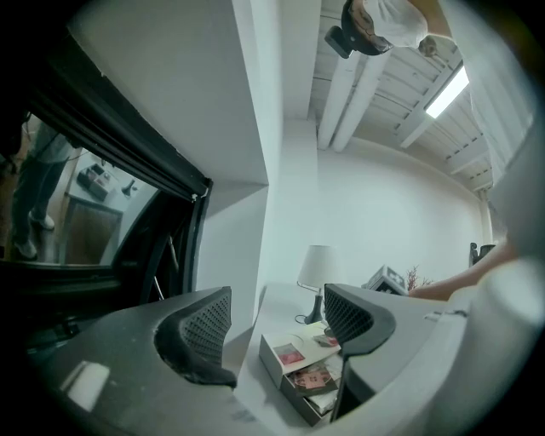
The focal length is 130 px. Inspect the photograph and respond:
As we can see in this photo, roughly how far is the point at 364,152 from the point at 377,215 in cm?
87.6

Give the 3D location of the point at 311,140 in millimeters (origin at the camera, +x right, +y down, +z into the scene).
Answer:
(410, -871, 1281)

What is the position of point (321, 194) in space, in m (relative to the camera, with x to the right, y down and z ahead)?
(0.517, -0.266, 1.355)

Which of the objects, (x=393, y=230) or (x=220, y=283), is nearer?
(x=220, y=283)

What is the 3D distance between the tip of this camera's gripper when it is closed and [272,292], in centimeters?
82.5

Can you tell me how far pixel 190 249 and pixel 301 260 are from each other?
865 mm

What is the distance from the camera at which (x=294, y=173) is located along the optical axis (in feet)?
4.02

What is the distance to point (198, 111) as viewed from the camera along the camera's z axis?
0.686ft

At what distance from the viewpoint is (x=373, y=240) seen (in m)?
1.20

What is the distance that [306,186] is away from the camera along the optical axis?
3.921 ft

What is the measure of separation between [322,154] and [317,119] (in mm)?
501

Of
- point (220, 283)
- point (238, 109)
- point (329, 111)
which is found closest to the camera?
point (238, 109)

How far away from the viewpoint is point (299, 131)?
4.299 feet

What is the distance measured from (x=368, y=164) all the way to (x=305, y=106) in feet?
3.52

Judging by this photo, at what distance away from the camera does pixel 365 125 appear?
1.38m

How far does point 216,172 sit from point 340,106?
4.062ft

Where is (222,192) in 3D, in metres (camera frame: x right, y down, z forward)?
(-0.238, -0.119, 0.562)

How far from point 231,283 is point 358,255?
1.28m

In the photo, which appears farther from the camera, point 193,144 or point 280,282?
point 280,282

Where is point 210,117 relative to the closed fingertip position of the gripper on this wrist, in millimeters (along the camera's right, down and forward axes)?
(-152, -281, 119)

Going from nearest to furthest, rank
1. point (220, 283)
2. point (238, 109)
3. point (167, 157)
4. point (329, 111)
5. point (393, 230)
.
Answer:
point (238, 109), point (167, 157), point (220, 283), point (329, 111), point (393, 230)

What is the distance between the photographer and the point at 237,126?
25.7 cm

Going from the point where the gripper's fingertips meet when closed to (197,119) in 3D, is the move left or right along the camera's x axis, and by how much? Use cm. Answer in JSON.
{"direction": "left", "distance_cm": 18.7}

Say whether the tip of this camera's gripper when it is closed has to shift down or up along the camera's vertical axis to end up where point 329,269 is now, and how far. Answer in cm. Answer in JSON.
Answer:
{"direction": "down", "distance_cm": 14.4}

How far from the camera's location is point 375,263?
3.756 feet

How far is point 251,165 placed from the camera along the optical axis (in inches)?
16.56

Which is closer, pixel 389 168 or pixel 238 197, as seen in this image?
pixel 238 197
